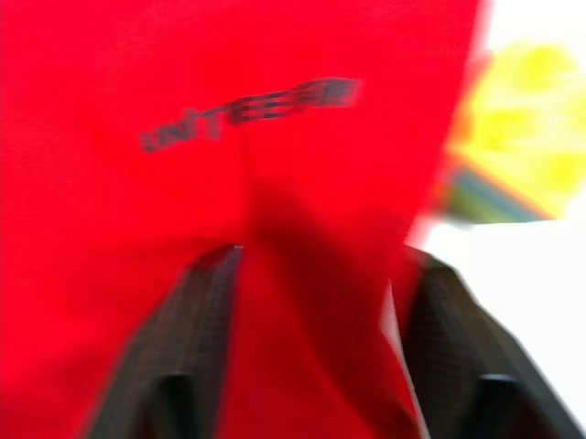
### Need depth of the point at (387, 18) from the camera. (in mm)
73 millimetres

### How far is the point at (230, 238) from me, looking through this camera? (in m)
0.096 metres

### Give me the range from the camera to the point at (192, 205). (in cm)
9.4 centimetres

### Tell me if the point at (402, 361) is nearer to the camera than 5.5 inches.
yes

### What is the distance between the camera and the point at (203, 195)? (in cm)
9.3 centimetres

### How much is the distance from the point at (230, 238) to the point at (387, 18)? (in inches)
2.5 inches

